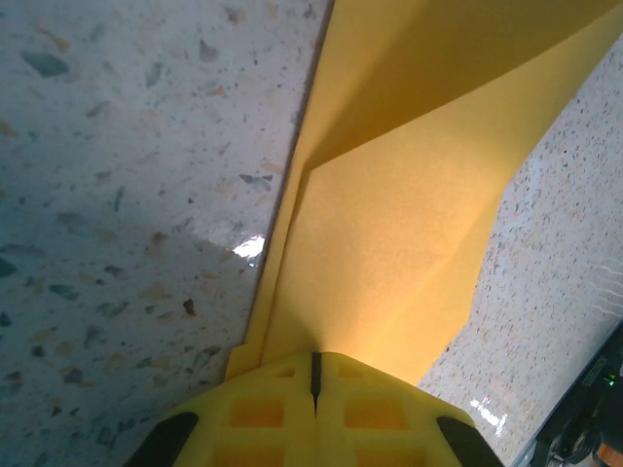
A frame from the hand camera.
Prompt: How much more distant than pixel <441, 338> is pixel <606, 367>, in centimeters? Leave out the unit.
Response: 21.8

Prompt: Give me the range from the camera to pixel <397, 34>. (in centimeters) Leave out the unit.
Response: 7.8

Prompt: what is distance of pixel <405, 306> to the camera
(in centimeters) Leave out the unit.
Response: 10.9

